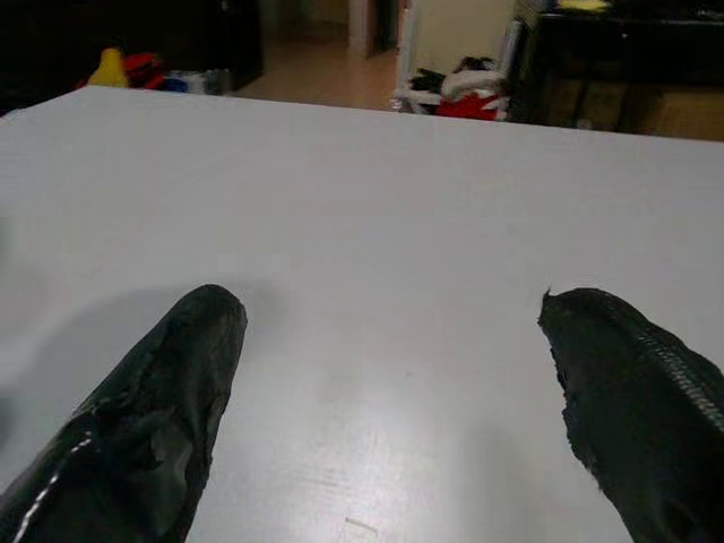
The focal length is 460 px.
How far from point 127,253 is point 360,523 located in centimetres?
24.0

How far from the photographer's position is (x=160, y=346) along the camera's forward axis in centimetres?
7.1

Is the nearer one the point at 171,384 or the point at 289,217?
the point at 171,384

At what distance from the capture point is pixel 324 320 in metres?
0.266

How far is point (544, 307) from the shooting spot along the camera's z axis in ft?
0.343

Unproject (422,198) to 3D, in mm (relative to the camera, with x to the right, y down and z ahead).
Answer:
(51, -59, 388)

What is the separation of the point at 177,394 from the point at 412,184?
35.9cm

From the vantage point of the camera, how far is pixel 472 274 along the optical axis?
30.6 cm

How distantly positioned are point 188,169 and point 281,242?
0.156 m

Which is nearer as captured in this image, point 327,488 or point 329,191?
point 327,488

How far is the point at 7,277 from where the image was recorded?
11.54 inches

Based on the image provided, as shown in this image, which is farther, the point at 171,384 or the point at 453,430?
the point at 453,430

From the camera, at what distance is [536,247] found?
0.336 m

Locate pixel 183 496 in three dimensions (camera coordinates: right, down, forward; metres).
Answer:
(-0.027, 0.035, 0.069)

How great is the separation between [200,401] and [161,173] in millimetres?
389

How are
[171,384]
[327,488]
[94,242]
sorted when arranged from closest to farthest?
[171,384] < [327,488] < [94,242]

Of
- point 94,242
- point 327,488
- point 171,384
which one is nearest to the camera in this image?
point 171,384

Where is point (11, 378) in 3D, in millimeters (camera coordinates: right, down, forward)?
(-178, 56, 232)

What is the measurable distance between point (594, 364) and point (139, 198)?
0.381m

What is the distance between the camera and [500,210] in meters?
0.377

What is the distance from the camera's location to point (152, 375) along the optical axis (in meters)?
0.067

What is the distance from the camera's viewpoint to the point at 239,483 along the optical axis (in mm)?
189

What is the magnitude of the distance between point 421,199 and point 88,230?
0.850ft
